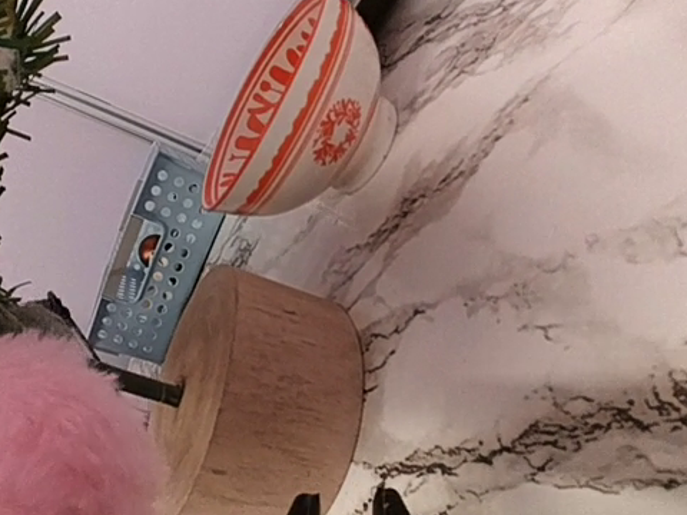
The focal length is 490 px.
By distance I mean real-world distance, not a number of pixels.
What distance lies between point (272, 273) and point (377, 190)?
9.9 cm

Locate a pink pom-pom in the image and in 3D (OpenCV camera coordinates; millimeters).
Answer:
(17, 475), at (-50, 33, 59)

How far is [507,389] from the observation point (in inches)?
4.45

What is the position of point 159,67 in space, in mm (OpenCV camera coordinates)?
(-280, -290, 682)

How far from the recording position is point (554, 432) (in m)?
0.097

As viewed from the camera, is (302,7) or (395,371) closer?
(395,371)

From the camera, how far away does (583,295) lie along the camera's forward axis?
104 millimetres

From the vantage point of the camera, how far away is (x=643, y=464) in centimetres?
7.6

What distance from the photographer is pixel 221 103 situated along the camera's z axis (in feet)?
2.444

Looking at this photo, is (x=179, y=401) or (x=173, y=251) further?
(x=173, y=251)

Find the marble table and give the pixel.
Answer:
[611,282]

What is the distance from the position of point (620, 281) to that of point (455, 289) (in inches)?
2.15

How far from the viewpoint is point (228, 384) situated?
139 millimetres

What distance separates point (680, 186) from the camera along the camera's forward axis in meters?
0.089

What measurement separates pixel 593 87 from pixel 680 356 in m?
0.079

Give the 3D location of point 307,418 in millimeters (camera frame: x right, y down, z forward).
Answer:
(-11, 50, 149)

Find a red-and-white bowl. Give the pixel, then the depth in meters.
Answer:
(304, 103), 0.164 meters

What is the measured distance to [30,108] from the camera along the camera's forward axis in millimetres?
753

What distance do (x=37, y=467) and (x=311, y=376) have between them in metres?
0.101

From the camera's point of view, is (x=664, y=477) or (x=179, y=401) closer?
(x=664, y=477)
